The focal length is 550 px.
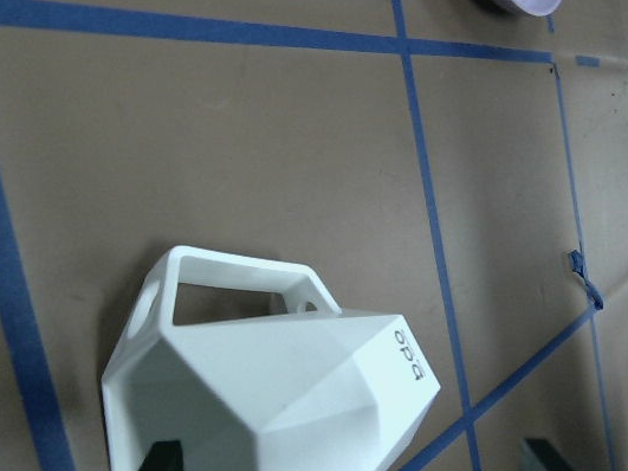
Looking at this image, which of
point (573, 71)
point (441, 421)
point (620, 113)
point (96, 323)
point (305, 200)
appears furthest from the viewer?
point (620, 113)

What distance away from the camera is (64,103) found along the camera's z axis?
0.608 feet

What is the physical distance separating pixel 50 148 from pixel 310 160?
0.122 metres

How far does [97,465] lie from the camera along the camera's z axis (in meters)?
0.182

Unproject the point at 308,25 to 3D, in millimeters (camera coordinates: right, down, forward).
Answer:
(-3, -104, 273)

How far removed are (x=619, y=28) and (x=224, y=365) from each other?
691mm

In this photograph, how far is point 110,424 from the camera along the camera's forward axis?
18.0 centimetres

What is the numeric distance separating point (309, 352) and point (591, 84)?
0.525 m

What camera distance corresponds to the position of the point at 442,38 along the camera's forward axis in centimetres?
36.3

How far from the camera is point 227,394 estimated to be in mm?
146

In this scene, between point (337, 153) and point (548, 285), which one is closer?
point (337, 153)

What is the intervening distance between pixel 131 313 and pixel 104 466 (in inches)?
2.07

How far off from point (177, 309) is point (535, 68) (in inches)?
15.46

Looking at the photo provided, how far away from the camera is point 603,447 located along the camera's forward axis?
20.49 inches

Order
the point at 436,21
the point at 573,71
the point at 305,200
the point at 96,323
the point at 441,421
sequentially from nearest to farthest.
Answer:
the point at 96,323 < the point at 305,200 < the point at 441,421 < the point at 436,21 < the point at 573,71

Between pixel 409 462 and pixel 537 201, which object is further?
pixel 537 201

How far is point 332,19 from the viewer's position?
287mm

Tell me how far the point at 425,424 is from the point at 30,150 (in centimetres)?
25.1

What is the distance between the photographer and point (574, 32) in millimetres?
542

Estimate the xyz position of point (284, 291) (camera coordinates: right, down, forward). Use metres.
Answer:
(-0.013, 0.025, 0.239)

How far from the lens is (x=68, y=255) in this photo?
18.1 cm

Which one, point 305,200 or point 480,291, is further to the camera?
point 480,291

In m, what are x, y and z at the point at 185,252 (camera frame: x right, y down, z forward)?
(-0.046, 0.006, 0.196)
